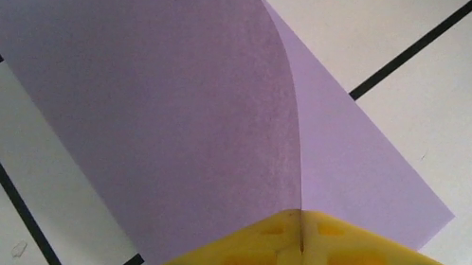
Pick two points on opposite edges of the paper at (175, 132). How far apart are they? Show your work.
True span ≈ 9.8 cm
Endpoints: (102, 197), (292, 32)
Span in the image = √((292 − 102)² + (197 − 32)²) = 252 px
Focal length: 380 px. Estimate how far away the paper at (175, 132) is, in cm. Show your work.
Distance = focal length × true span / span in the image = 380 × 9.8 / 252 = 14.8 cm
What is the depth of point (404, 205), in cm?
14.1
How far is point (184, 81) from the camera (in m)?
0.15
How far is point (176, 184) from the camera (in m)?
0.14
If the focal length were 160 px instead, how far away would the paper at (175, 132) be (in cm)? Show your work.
Distance = focal length × true span / span in the image = 160 × 9.8 / 252 = 6.2 cm
